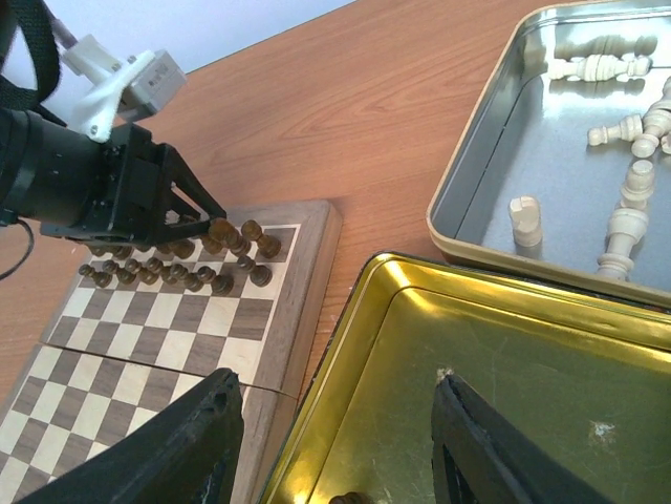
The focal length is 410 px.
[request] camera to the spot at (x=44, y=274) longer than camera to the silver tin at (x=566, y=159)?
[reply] Yes
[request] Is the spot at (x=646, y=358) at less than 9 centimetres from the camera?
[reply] No
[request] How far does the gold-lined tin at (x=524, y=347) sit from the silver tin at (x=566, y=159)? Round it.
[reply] 13 centimetres
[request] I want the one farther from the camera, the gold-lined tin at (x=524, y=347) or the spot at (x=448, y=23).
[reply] The spot at (x=448, y=23)
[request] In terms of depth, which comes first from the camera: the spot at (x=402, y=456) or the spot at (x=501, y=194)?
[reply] The spot at (x=402, y=456)
